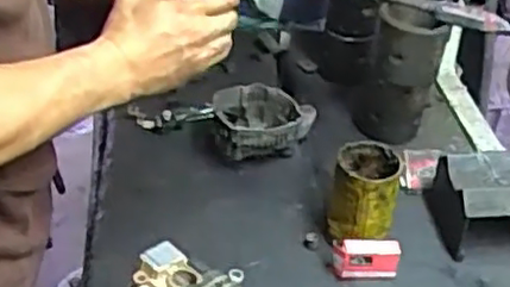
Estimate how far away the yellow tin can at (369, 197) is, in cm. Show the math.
Opposite edges: (374, 141), (354, 239)
Physical span ≈ 11.7 cm
Apparent span = √((374 − 354)² + (239 − 141)²) = 100 px
Focal length ≈ 780 px
Depth = focal length × physical span / apparent span = 780 × 11.7 / 100 = 91.3 cm
